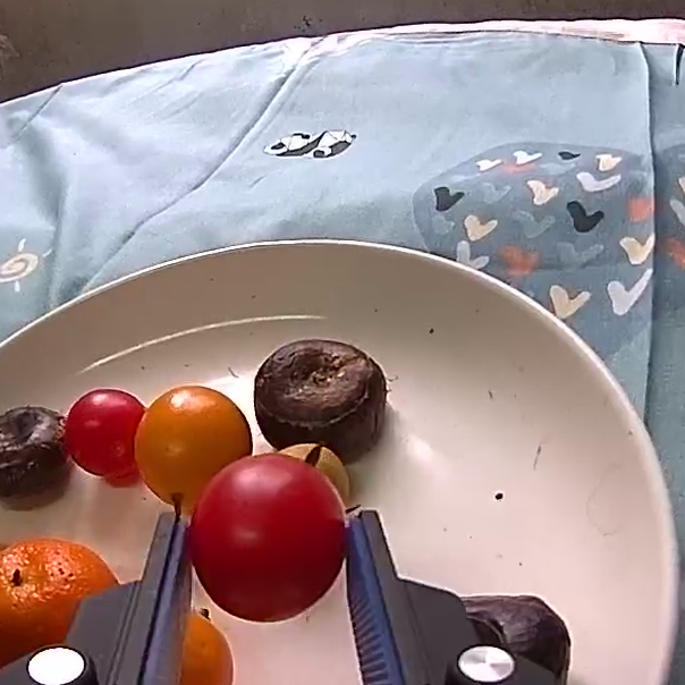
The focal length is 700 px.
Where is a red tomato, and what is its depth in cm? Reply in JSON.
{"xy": [268, 531], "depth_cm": 11.2}
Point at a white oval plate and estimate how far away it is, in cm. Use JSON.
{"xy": [513, 470], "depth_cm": 19.3}
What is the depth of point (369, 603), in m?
0.09
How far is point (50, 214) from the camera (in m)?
0.39
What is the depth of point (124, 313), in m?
0.27
